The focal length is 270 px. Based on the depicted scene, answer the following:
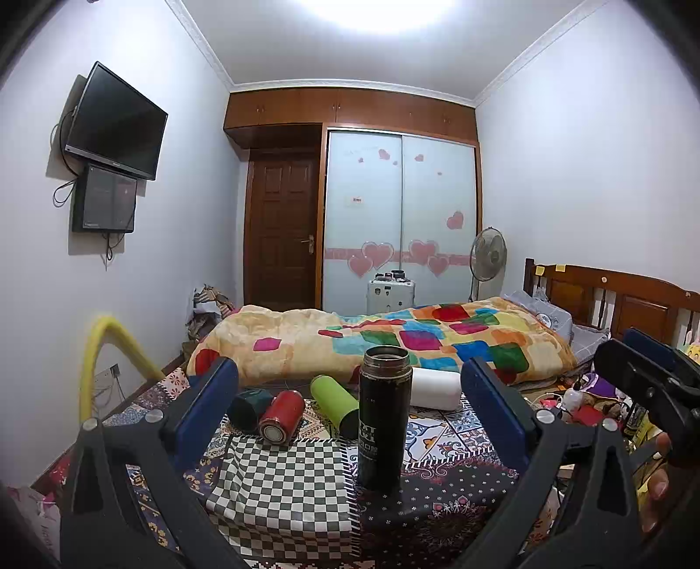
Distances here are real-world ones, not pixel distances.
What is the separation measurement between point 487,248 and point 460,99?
5.477 feet

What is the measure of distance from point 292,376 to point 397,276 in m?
1.59

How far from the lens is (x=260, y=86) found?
2077 millimetres

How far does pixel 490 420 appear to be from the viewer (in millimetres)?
85

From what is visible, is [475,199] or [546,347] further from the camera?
[475,199]

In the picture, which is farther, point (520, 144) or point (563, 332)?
point (520, 144)

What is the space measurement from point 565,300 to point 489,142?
1.67 metres

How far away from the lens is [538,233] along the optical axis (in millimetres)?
1546

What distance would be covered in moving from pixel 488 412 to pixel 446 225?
2.52 meters

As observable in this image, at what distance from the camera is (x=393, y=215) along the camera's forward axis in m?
2.37

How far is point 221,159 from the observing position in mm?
2260

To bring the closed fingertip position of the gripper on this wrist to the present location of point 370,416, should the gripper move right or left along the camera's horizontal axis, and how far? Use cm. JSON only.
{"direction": "right", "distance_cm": 2.3}

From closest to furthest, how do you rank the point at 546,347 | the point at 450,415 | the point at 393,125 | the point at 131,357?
the point at 450,415 < the point at 546,347 < the point at 131,357 < the point at 393,125

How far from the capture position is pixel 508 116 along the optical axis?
167.5 centimetres

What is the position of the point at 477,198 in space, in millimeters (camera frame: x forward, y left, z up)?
(2363, -1256, 820)

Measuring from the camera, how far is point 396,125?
222.8 cm

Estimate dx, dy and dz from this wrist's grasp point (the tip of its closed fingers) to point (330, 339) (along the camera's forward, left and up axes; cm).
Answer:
(76.0, 6.8, -16.0)

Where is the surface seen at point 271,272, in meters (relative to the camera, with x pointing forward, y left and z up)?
(2.985, 0.902, 0.102)

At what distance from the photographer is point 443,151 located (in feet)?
7.53

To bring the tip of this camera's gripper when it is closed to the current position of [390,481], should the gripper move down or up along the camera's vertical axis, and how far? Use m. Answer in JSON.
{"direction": "down", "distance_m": 0.237}

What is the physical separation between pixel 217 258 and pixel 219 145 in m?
1.14

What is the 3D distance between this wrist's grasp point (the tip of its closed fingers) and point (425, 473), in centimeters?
33.7

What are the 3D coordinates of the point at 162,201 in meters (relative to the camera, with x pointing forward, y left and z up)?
(1.405, 1.241, 0.534)

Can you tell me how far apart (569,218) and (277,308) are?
2935 mm

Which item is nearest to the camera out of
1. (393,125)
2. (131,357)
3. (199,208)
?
(131,357)

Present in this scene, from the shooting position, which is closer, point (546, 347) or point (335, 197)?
point (546, 347)

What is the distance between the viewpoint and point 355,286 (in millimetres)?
2433
